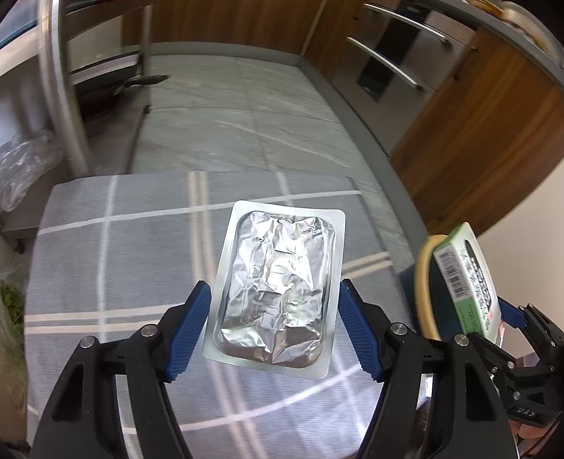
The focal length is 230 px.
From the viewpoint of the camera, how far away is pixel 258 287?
11.3 cm

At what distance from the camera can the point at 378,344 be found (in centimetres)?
6.8

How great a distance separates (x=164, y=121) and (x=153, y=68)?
1.936ft

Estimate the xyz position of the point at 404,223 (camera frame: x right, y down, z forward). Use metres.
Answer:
(0.423, -0.020, 0.710)

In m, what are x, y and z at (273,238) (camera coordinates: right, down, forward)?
(-0.005, 0.005, 0.125)

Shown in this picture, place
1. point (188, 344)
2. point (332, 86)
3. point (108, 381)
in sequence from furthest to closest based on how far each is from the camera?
point (332, 86), point (188, 344), point (108, 381)

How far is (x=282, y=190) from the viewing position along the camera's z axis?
328mm

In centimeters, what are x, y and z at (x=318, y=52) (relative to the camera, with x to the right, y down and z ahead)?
(23.0, -105.7, 105.7)

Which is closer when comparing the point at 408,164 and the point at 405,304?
the point at 405,304

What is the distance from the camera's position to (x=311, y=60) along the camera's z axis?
3.780 feet

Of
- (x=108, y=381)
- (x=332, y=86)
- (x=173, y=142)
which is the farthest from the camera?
(x=332, y=86)

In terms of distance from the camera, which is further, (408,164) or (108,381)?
(408,164)

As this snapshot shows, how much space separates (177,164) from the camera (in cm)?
58.4

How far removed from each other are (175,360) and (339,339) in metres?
0.220

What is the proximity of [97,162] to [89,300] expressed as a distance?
37.7 cm

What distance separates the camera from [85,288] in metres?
0.173

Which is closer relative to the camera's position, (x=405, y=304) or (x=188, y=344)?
(x=188, y=344)

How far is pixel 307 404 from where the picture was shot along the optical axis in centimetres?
18.8

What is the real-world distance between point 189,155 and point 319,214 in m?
0.602

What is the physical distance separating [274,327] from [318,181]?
29.0cm

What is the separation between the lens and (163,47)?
93.2cm

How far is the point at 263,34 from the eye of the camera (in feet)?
3.444

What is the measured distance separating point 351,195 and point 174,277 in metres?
0.293
